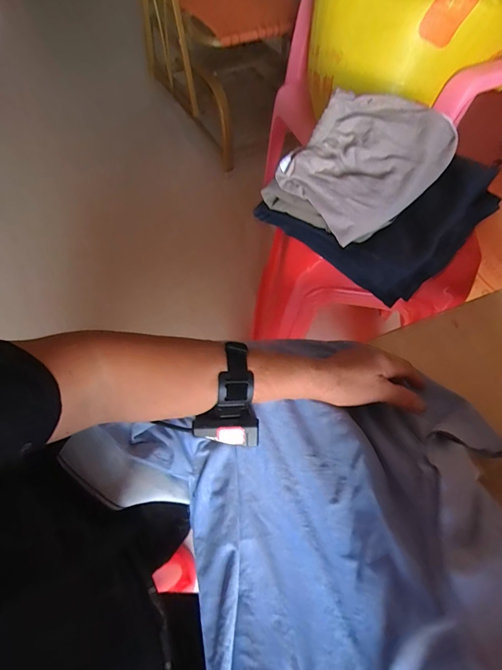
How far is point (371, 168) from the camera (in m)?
0.522
